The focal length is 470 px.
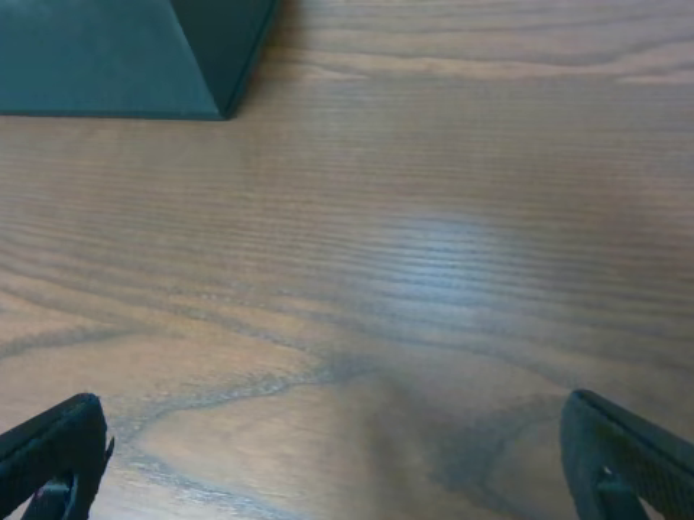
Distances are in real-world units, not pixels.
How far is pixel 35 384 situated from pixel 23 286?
58 millimetres

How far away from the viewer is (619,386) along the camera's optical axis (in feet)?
0.589

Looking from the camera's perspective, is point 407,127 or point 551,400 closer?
point 551,400

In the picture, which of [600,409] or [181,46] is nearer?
[600,409]

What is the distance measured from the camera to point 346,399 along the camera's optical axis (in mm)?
188

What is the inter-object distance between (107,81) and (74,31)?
0.110ft

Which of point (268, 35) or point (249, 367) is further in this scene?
point (268, 35)

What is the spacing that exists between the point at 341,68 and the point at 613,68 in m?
0.156

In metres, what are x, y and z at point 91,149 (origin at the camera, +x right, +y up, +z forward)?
(-0.160, 0.069, 0.284)

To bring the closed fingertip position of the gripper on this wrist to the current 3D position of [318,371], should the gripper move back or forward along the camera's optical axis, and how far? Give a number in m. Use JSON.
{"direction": "forward", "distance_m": 0.100}

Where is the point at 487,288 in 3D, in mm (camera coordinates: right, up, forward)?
(61, -12, 206)

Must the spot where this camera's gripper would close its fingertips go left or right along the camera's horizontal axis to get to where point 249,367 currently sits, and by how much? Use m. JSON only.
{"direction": "left", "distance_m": 0.037}

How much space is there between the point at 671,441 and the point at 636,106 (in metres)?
0.232

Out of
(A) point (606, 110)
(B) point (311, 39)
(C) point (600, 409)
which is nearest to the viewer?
(C) point (600, 409)

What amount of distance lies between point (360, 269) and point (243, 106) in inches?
5.54

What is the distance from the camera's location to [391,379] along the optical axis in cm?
19.0

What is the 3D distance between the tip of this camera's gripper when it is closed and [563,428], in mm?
49

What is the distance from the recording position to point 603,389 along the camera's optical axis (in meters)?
0.179

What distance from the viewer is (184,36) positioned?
0.229m

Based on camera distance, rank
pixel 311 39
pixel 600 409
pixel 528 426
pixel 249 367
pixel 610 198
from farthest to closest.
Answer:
1. pixel 311 39
2. pixel 610 198
3. pixel 249 367
4. pixel 528 426
5. pixel 600 409

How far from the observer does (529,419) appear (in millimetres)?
177

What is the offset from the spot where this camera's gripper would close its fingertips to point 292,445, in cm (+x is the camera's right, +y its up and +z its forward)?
(-1.7, -3.8, 8.6)

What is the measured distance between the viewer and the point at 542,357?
188 millimetres

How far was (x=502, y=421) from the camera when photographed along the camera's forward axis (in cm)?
17.8

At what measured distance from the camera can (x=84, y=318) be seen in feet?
0.726

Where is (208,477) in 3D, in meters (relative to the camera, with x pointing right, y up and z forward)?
(-0.053, -0.084, 0.178)

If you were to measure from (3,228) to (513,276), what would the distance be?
27.5 cm
